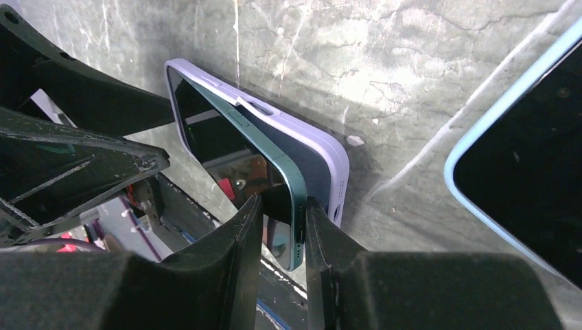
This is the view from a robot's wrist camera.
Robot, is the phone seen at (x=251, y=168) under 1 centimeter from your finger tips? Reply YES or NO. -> NO.
